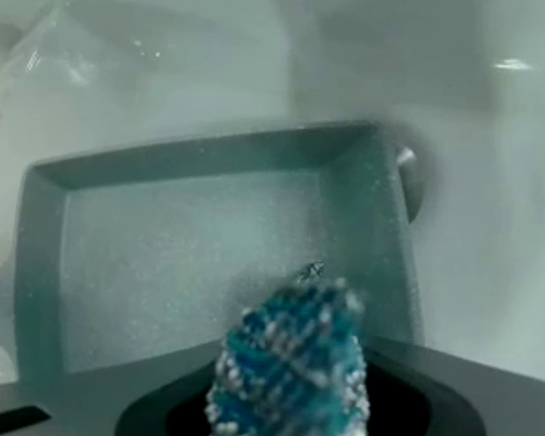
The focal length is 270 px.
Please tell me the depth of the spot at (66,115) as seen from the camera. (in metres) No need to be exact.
Around 0.16 m.

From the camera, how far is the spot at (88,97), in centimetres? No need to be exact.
16 cm, roughly.

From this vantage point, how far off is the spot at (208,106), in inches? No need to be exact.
About 6 in.

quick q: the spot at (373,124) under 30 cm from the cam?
Yes.

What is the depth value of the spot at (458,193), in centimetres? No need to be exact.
About 11 cm from the camera.

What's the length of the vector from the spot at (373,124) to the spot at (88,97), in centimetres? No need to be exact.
Roughly 18 cm.

